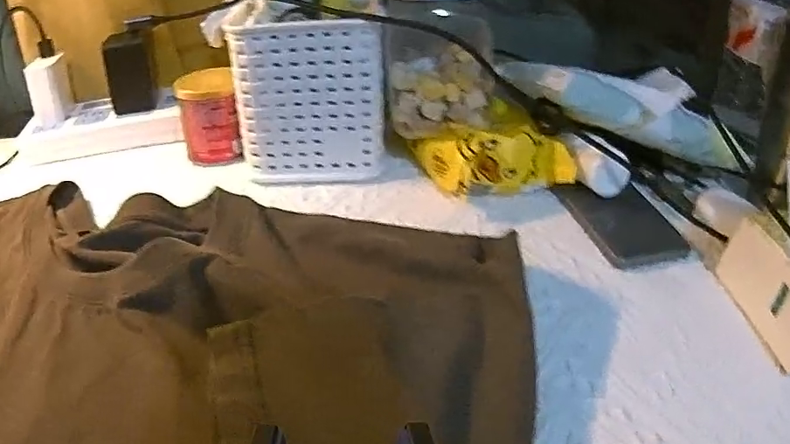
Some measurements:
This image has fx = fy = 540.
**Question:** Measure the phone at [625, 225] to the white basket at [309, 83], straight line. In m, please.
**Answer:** 0.214 metres

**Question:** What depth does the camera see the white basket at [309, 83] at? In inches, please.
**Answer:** 12.2 inches

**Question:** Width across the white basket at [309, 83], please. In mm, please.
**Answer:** 92 millimetres

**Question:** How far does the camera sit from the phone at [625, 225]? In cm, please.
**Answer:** 29.9 centimetres

